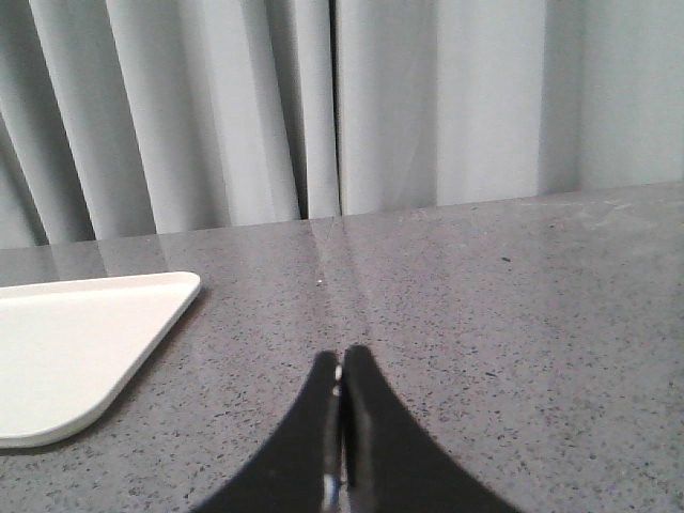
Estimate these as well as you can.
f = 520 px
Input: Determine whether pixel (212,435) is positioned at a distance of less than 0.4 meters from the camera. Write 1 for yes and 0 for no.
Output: 1
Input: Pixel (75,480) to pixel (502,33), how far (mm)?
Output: 567 millimeters
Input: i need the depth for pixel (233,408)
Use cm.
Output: 29.9 centimeters
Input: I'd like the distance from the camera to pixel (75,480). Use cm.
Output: 26.0 centimeters
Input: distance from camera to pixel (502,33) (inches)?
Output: 23.0 inches
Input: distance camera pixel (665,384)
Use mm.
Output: 274 millimeters
